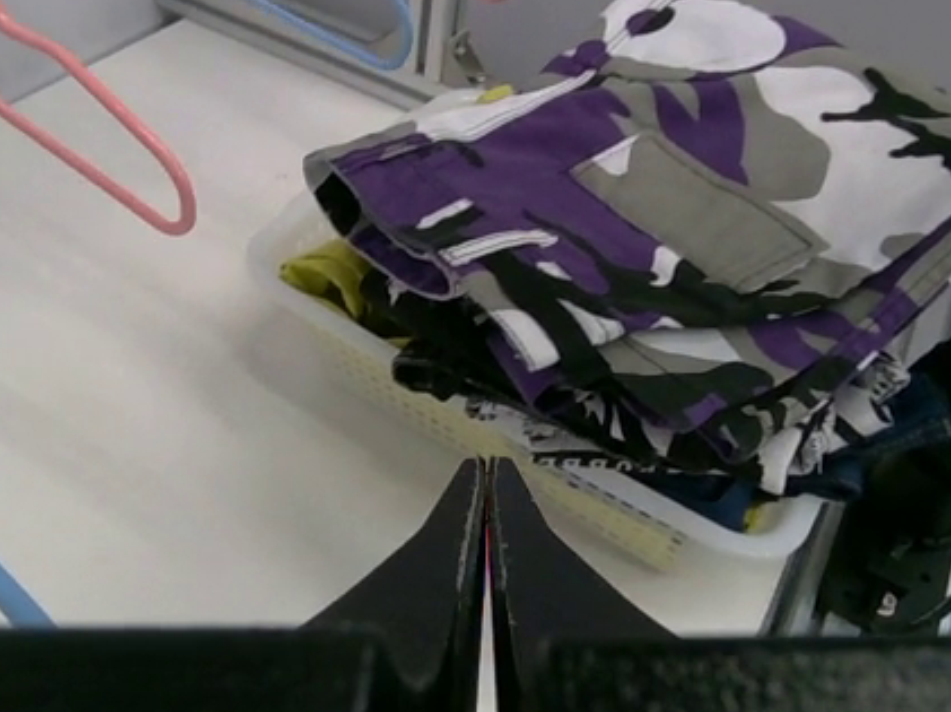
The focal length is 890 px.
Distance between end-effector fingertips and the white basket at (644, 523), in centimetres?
The fingertips are 34 centimetres from the white basket at (644, 523).
